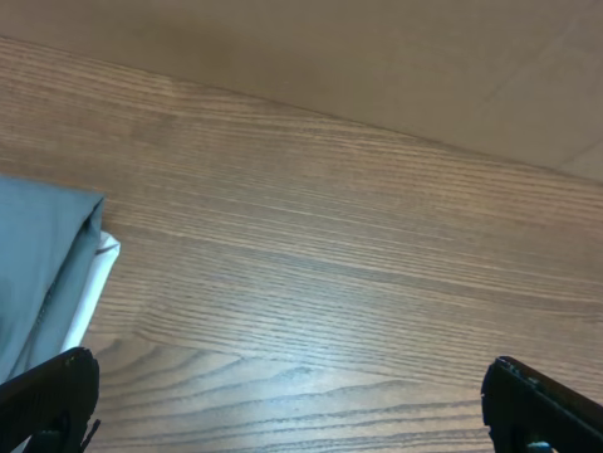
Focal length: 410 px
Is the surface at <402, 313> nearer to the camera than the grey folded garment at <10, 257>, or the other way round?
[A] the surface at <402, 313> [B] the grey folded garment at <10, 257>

B

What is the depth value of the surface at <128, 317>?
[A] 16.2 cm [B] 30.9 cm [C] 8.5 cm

B

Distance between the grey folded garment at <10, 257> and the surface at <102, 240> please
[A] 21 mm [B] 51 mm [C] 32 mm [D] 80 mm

D

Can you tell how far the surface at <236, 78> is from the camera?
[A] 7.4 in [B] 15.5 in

B

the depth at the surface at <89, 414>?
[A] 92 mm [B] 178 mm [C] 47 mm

A

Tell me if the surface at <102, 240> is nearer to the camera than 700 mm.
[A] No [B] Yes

B

